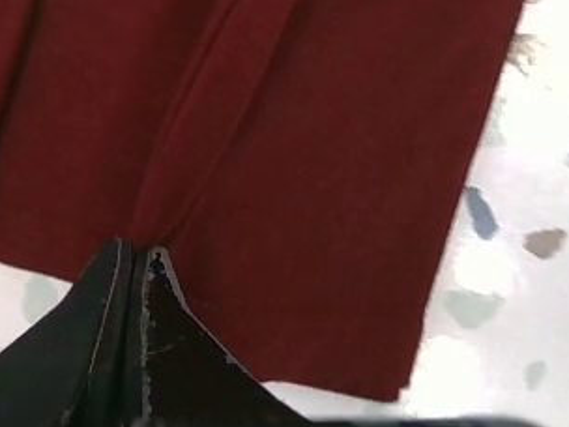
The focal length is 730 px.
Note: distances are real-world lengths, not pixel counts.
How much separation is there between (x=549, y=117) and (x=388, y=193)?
5.0 centimetres

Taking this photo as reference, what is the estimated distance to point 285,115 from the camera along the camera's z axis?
0.704 ft

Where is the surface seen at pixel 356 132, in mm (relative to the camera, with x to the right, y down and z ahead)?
(20, -24, 215)

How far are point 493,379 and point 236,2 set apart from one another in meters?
0.134

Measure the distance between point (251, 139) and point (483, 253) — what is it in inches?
2.97

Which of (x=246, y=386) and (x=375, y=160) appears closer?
(x=246, y=386)

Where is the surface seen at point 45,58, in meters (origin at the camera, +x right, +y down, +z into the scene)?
(-0.073, -0.047, 0.212)

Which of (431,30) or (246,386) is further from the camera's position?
(431,30)

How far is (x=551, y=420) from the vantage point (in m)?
0.234

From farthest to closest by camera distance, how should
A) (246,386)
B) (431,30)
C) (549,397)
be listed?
(549,397), (431,30), (246,386)

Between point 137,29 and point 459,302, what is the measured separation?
0.125 m

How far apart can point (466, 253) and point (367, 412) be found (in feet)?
0.186

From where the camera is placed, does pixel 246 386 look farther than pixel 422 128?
No

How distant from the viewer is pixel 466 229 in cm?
22.5

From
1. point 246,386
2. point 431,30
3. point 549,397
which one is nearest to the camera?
point 246,386

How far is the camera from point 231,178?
0.217 meters

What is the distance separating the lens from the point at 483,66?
213mm

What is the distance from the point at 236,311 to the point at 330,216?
1.57 inches

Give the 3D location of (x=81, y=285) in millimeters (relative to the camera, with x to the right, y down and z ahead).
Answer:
(-32, 11, 114)

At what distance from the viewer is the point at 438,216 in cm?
22.1

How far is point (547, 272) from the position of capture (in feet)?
0.744

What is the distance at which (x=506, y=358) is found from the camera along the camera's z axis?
0.231 metres

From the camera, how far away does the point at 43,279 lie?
22.7 centimetres
